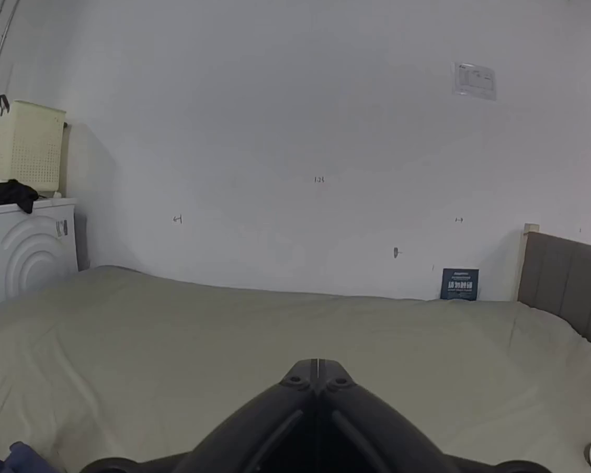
Question: what depth is the surface at 288,189 at
Answer: 4 ft

Question: How far away from the viewer does the surface at 427,151 sit?
Answer: 4 ft

Question: For this photo, is the surface at 167,406 or the surface at 165,119 closer to the camera?
Answer: the surface at 167,406

Question: What's the length of the vector from the surface at 123,33 to the surface at 197,248?
Answer: 4 ft

Question: Let me know the depth of the surface at 197,248.
Answer: 4 ft

Question: Is the surface at 123,33 or the surface at 481,148 the nearer one?
Answer: the surface at 481,148

Question: how far between the surface at 167,406 and the surface at 165,119
Answer: 4 ft

Question: What distance is there between the surface at 481,148 and the surface at 288,189?
Answer: 3 ft

